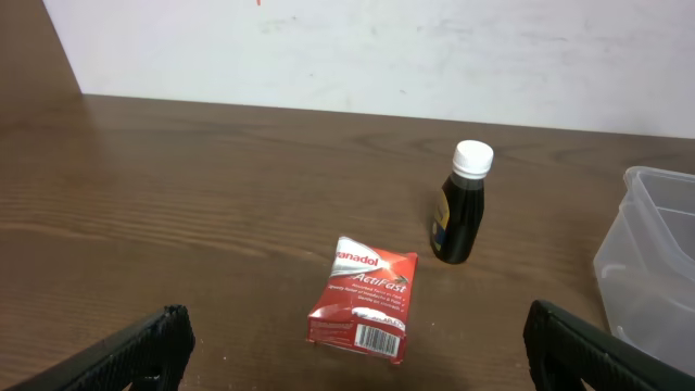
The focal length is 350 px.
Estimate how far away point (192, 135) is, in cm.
51.8
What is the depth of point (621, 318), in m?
0.26
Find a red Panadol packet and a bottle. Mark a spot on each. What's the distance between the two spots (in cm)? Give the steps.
Red Panadol packet: pixel (358, 316), depth ≈ 24.1 cm
Bottle: pixel (457, 218), depth ≈ 29.6 cm
Difference in the image plane ≈ 10.5 cm
Depth difference = 29.6 - 24.1 = 5.5 cm
Distance = sqrt(difference in the image plane^2 + depth difference^2) = sqrt(10.5^2 + 5.5^2) = 11.9 cm
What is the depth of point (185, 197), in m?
0.40
